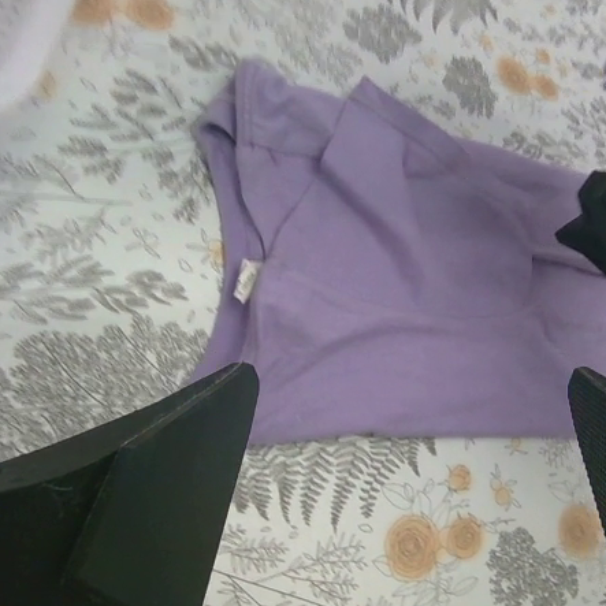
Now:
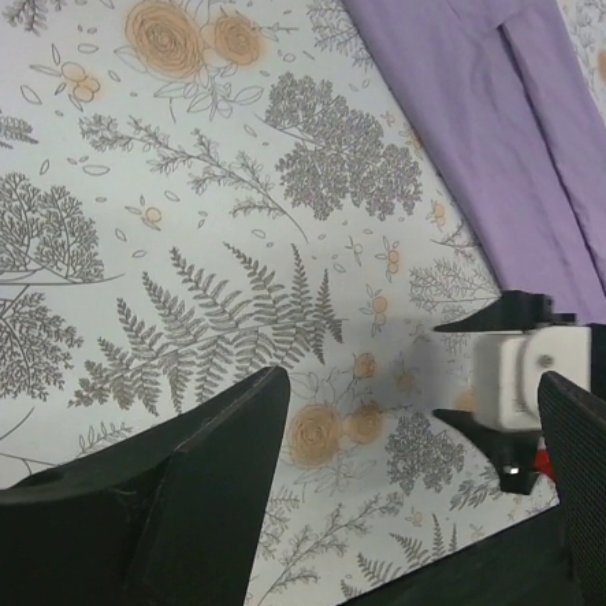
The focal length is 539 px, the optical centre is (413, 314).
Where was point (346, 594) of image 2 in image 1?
out of view
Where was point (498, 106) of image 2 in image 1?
hidden
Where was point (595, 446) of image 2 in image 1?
on the gripper
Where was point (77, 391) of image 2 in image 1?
hidden
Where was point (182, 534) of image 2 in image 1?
on the gripper
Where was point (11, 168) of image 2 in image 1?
[168, 319]
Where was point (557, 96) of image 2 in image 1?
out of view
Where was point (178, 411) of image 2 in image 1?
[285, 516]
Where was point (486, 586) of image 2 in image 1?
out of view
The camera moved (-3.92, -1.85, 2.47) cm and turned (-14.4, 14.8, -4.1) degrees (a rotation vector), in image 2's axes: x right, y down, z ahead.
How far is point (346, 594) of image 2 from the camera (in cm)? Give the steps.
Match in image 1: out of view, so can't triangulate
Depth ≈ 35.3 cm
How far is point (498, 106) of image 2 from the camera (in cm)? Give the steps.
Match in image 1: hidden, so can't triangulate
Depth ≈ 45.8 cm
